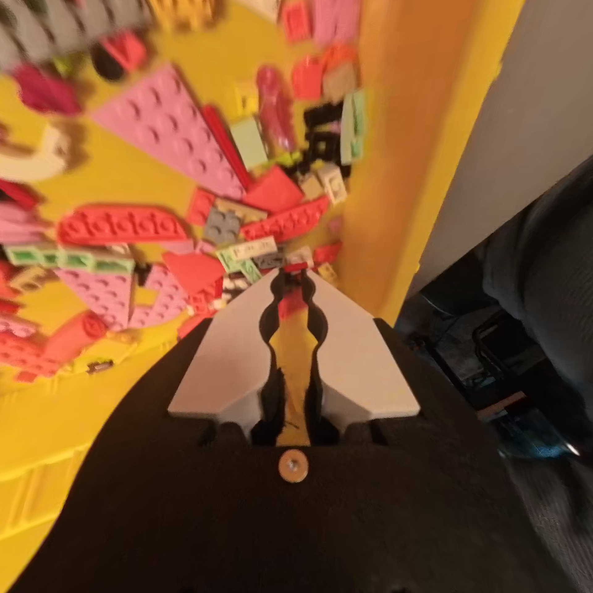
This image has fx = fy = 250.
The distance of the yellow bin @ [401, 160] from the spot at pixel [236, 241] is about 8.3 centimeters.
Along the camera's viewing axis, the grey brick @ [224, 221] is 12.0 centimeters out.
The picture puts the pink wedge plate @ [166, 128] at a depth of 8.8 centimeters.
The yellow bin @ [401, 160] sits 9.5 centimeters from the camera.
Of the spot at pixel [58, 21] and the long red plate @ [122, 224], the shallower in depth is the spot at pixel [58, 21].
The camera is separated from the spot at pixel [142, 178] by 9.9 centimeters.
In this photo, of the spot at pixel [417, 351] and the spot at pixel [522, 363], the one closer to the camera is the spot at pixel [522, 363].
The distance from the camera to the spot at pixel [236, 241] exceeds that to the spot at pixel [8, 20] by 6.8 centimeters.
